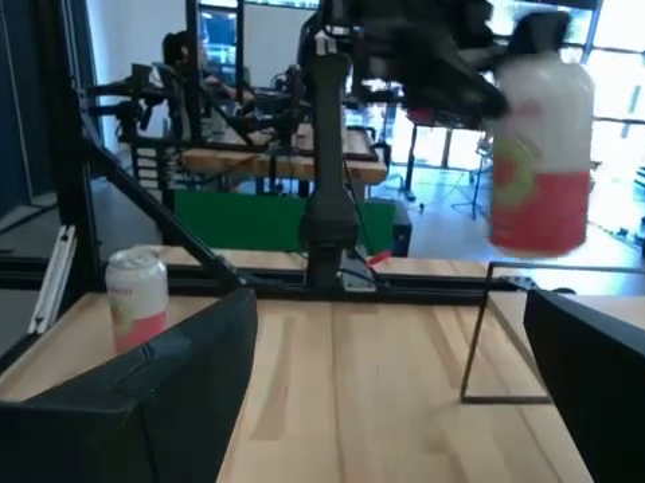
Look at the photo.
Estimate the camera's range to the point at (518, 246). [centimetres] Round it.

26cm.

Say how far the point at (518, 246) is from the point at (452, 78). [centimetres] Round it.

11cm.

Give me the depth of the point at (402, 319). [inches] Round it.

26in.

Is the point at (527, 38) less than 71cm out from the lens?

Yes.

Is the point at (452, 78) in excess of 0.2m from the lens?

Yes.

